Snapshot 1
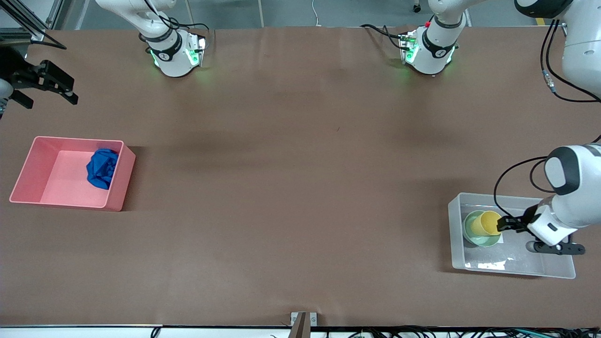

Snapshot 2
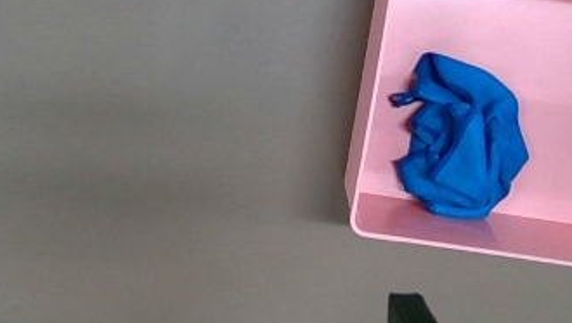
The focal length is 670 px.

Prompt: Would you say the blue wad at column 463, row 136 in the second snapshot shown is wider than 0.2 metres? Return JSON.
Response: {"answer": false}

